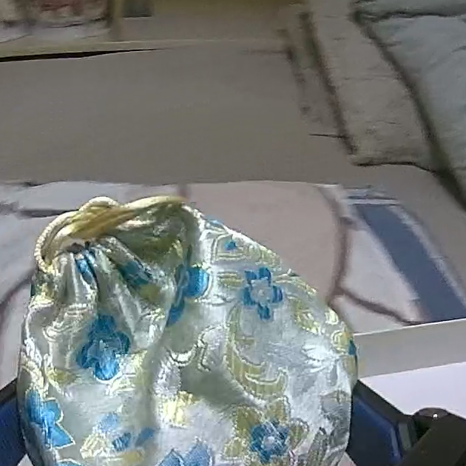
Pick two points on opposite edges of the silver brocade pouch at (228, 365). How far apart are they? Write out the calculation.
Actual size ≈ 7.9 cm
Opposite edges: (19, 371), (356, 362)
Size in the image = √((356 - 19)² + (371 - 362)²) = 337 px
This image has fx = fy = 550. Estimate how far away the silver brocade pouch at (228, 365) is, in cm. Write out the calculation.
Depth = focal length × actual size / size in the image = 550 × 7.9 / 337 = 12.9 cm
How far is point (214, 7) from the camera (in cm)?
125.0
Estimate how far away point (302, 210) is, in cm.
60.9
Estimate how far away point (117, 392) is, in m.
0.117
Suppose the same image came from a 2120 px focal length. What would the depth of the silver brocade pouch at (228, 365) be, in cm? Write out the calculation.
Depth = focal length × actual size / size in the image = 2120 × 7.9 / 337 = 49.7 cm
